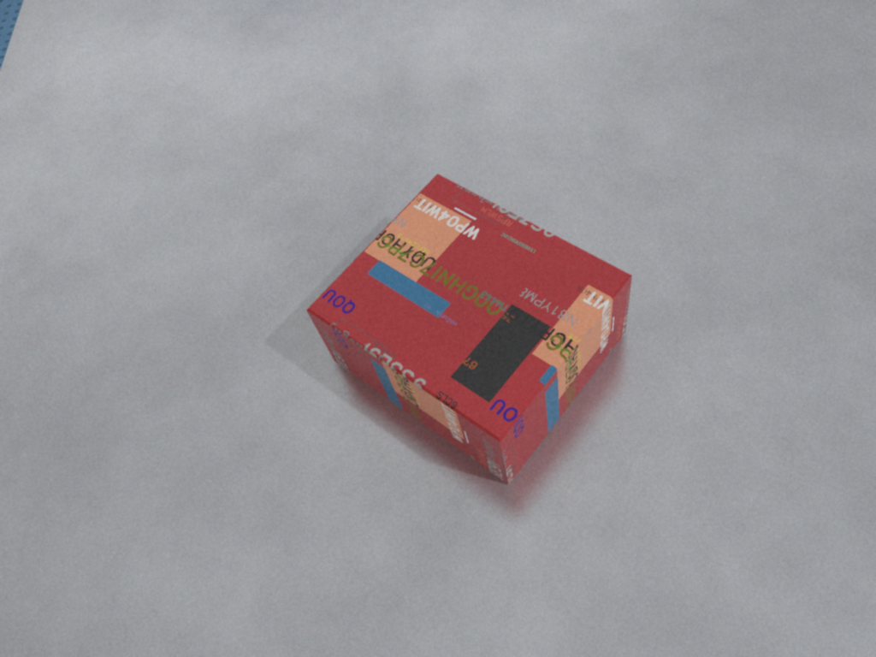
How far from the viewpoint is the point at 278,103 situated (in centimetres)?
37.0

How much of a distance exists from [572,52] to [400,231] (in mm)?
148

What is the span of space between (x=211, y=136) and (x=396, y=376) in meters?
0.183

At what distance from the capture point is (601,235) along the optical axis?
30.4 centimetres

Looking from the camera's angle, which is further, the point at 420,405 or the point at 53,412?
the point at 53,412

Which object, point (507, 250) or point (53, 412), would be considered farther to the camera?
point (53, 412)

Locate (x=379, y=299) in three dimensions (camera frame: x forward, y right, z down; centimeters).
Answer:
(25.8, -1.9, -0.9)

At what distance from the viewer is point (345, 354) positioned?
0.893ft

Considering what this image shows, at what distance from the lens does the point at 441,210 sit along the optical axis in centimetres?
27.3

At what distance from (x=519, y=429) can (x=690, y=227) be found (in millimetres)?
119

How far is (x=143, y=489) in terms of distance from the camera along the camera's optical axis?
27.8 cm

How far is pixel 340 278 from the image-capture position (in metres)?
0.265

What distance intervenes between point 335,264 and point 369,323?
0.070 metres

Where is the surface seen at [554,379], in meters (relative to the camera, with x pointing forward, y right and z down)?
(0.239, 0.036, 0.016)

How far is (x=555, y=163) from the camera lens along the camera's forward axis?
1.069ft

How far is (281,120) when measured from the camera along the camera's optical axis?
364 millimetres

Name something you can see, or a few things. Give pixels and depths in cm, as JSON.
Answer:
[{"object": "box", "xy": [474, 322], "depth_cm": 24.8}]

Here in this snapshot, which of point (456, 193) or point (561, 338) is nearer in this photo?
point (561, 338)
